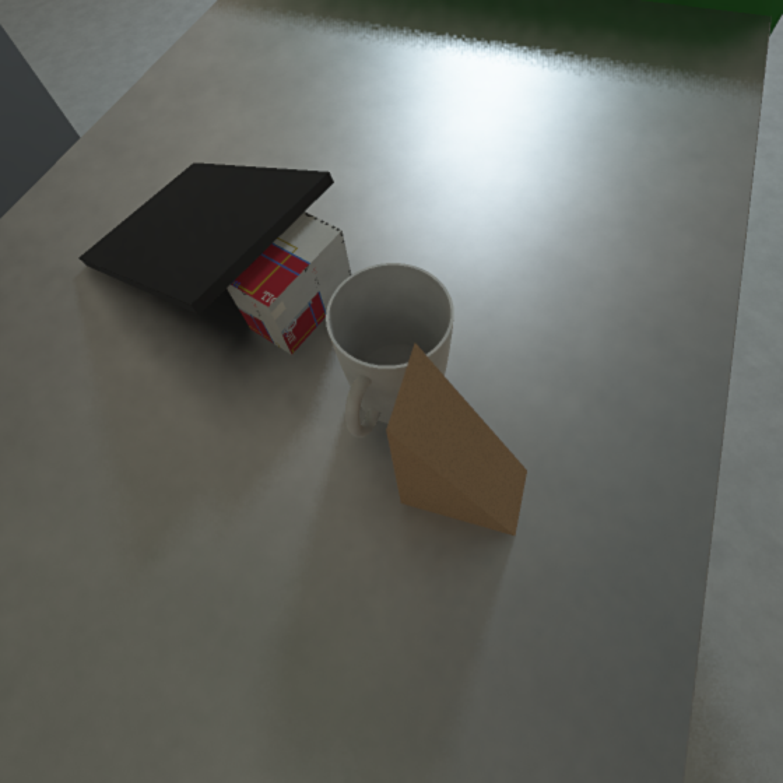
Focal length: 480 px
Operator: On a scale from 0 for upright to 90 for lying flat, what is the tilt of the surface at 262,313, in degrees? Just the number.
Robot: 0
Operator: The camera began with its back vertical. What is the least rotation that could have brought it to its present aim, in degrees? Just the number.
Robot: 63
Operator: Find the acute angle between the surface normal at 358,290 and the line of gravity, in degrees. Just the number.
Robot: 89
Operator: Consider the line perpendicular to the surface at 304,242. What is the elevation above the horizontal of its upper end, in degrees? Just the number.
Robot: 90
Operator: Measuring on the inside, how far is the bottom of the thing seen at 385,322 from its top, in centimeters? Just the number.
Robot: 9.9
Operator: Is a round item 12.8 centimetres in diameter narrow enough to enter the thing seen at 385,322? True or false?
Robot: false
